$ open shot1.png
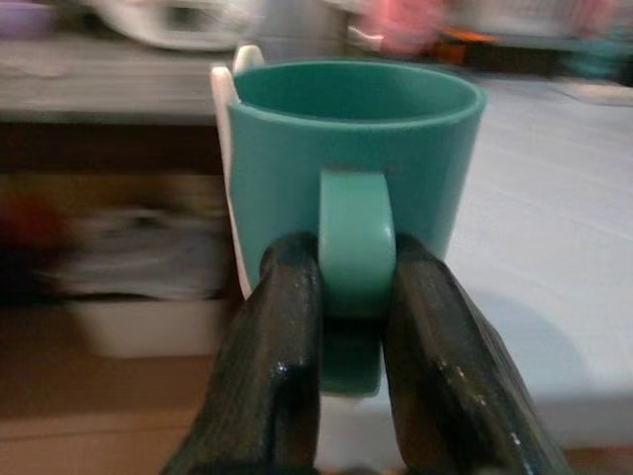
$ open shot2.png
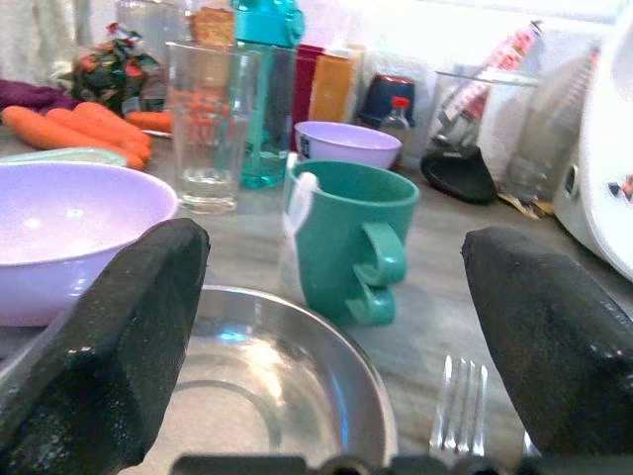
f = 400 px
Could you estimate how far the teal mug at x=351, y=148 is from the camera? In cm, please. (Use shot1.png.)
approx. 8.7 centimetres
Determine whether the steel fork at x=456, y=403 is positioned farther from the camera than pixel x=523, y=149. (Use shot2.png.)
no
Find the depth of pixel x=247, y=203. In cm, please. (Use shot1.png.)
approx. 10.9 centimetres
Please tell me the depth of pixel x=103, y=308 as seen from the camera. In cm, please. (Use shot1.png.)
approx. 91.6 centimetres
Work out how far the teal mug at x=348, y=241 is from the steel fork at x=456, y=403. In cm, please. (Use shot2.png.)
approx. 10.3 centimetres
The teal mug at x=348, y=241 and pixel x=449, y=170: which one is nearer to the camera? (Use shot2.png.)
the teal mug at x=348, y=241
